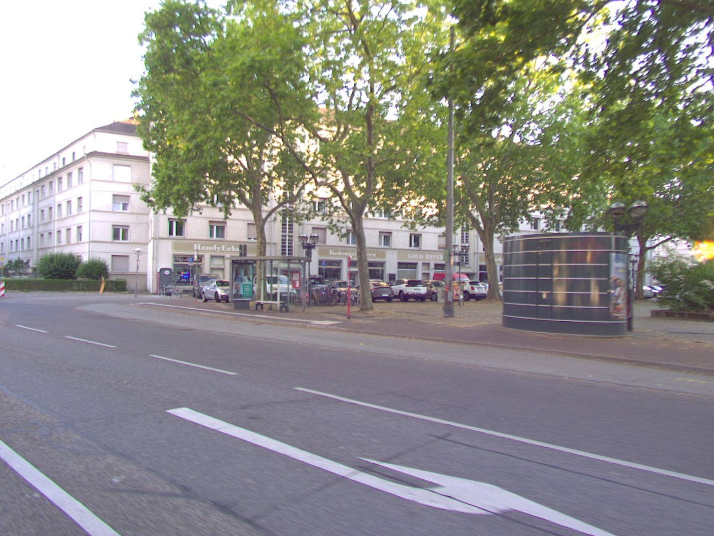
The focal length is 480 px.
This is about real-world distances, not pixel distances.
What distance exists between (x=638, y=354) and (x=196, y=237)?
3897 cm

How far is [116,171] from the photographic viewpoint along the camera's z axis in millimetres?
49204

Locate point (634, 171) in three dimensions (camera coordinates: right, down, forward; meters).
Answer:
(10.73, -3.62, 18.99)

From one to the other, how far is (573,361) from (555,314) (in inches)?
116

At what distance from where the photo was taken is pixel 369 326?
16657 mm

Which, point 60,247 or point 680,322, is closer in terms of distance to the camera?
point 680,322

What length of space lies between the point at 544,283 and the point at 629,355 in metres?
3.28

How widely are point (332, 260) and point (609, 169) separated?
109ft

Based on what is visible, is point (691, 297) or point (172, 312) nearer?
point (691, 297)

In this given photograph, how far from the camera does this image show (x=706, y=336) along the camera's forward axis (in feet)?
44.5

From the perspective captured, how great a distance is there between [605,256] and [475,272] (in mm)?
45178

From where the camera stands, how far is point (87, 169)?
4882cm

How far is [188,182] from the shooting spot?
77.6 ft

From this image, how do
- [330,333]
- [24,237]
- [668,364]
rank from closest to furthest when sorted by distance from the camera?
1. [668,364]
2. [330,333]
3. [24,237]

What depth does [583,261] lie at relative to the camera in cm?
1289

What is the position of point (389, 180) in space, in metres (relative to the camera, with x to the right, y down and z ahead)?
(2.31, -5.99, 34.26)

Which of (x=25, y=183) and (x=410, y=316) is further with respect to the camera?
(x=25, y=183)

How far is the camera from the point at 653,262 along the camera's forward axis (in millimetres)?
20300

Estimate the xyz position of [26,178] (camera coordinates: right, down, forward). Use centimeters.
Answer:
(-4746, -1251, 6847)

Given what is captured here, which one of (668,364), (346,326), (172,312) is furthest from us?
(172,312)

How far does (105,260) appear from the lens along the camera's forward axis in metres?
48.1

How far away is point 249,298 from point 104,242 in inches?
1253

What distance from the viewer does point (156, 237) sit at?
41.9 meters
